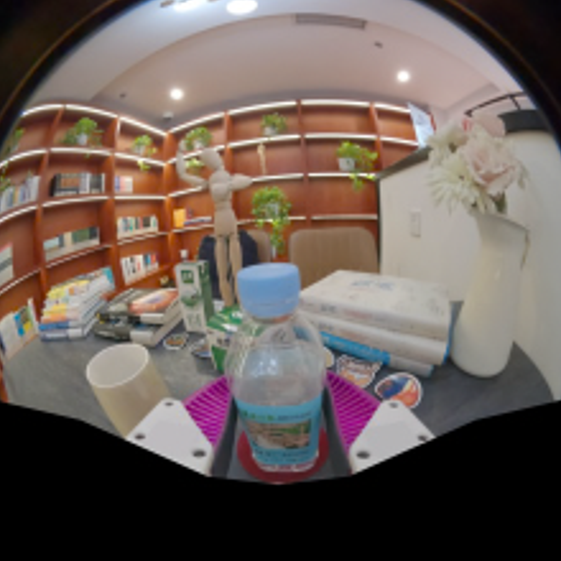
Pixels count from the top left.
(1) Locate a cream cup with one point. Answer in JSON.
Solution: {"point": [126, 386]}
